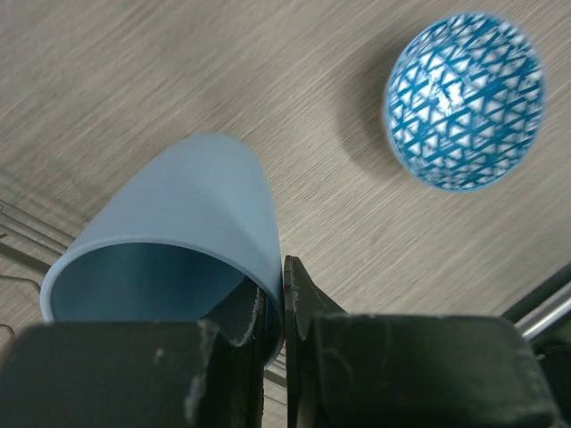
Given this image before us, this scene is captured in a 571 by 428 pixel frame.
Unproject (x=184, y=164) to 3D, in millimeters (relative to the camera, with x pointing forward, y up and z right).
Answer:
(143, 21, -42)

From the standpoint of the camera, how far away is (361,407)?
0.030 meters

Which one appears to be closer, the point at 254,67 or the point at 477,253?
the point at 254,67

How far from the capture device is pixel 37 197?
0.864ft

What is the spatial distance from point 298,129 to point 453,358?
0.261 m

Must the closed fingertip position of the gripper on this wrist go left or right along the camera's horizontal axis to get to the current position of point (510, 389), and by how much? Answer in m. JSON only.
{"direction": "right", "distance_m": 0.023}

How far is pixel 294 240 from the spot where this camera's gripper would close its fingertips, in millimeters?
149

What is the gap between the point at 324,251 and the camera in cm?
30.4

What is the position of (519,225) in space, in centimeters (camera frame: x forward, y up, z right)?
(32.6, -0.9, 21.9)

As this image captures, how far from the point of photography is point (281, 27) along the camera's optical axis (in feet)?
0.860

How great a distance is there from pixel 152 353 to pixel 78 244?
79mm

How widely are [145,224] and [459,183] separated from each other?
225 mm

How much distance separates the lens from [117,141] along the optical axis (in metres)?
0.263

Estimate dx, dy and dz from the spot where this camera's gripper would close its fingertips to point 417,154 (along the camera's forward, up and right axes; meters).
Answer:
(0.102, 0.062, 0.097)

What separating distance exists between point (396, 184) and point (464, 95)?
8.5cm

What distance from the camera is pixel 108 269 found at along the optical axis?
14.1 centimetres

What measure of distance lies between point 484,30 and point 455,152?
3.22 inches

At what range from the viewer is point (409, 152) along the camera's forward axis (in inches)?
9.82

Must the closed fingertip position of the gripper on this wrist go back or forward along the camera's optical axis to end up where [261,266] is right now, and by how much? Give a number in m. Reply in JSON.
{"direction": "back", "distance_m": 0.039}

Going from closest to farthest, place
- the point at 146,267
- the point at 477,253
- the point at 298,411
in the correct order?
the point at 298,411, the point at 146,267, the point at 477,253

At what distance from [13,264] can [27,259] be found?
1.1 centimetres

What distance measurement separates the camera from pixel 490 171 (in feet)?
0.823

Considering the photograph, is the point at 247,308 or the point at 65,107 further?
the point at 65,107

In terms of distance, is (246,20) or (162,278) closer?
(162,278)

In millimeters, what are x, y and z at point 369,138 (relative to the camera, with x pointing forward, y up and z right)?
(289, 64, 69)

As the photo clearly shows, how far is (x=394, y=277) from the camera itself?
0.319m

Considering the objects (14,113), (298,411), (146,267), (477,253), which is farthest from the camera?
(477,253)
